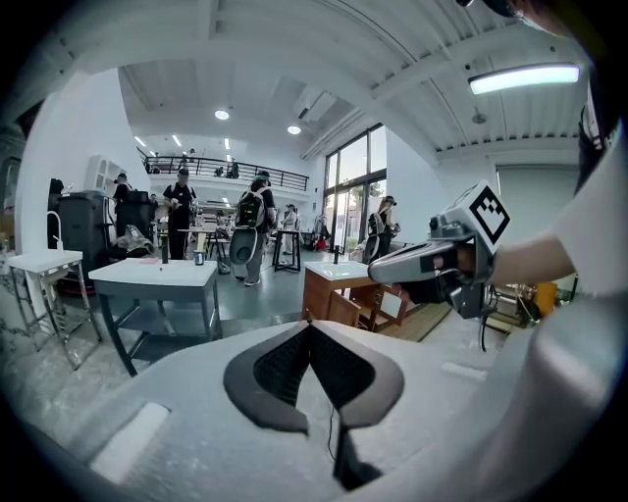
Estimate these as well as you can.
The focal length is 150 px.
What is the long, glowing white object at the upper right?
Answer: It is a ceiling light.
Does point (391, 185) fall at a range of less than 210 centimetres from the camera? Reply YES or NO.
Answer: NO
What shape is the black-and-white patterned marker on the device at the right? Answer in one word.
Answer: Square
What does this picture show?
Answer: A wide fisheye view of a bright, high-ceilinged workshop with several people standing among tables, a gripper's dark jaws in the foreground and a hand-held device on the right.
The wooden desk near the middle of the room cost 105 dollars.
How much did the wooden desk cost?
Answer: 105 dollars
